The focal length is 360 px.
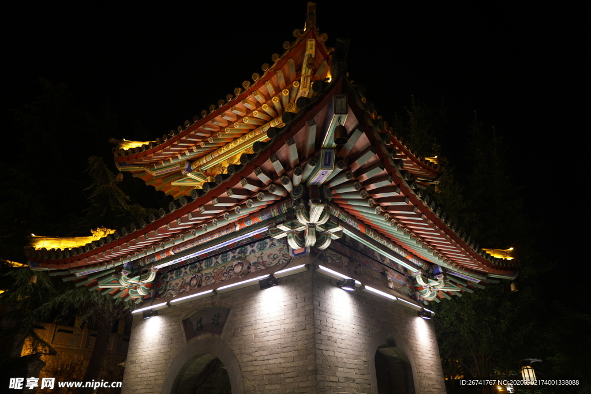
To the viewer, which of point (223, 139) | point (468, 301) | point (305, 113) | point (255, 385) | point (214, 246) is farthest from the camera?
point (468, 301)

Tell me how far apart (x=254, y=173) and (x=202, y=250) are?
246 cm

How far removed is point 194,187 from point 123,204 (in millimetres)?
5899

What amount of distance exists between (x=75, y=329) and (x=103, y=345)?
3.08 metres

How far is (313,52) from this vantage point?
599 cm

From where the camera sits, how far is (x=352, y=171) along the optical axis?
4.53 m

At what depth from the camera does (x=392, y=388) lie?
6.96m

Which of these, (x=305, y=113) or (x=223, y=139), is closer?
(x=305, y=113)

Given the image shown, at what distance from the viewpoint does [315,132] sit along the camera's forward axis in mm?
3830

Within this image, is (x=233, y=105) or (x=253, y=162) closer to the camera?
(x=253, y=162)

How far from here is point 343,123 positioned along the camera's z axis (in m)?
3.64

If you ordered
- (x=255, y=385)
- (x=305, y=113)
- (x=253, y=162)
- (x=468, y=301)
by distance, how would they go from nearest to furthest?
(x=305, y=113) → (x=253, y=162) → (x=255, y=385) → (x=468, y=301)

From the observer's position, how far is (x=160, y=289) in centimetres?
743

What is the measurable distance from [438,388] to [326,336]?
373cm

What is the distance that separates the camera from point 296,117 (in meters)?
3.79

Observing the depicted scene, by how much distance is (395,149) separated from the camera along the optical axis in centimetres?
434

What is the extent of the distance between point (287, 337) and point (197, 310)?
217 centimetres

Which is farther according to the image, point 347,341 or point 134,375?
point 134,375

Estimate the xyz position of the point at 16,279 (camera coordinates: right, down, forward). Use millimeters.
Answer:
(-9073, 2684, 11734)

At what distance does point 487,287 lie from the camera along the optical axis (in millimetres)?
12344

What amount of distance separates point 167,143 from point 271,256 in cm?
353

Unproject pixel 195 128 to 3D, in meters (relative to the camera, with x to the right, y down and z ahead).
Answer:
(-2.02, -1.37, 7.28)

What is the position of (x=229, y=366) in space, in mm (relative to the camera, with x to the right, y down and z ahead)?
(-1032, 2650, 5637)
